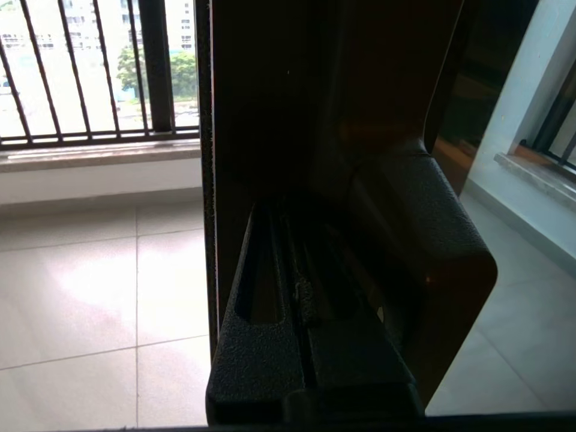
The point at (x=8, y=332) or the point at (x=123, y=117), farther from camera?
My answer is the point at (x=123, y=117).
Can you tell how far the point at (x=533, y=293) is from the camera? I need it in feet.
Looks like 4.9 feet.
How far from the camera would you say the point at (x=35, y=259) is? I need it in feet.
4.6 feet or so.
So how far is the point at (x=35, y=259) from the point at (x=8, y=332)? I need it in feet.
Roughly 1.1 feet.
How far is the point at (x=65, y=113) from where the picture was taken? I need it in feet.
Estimated at 5.4 feet.
I want to know how far the point at (x=136, y=62) is from the camera. I need it in feet.
About 5.3 feet from the camera.
camera to the point at (x=552, y=308) distance pls
I need it in feet.
4.8 feet, roughly.
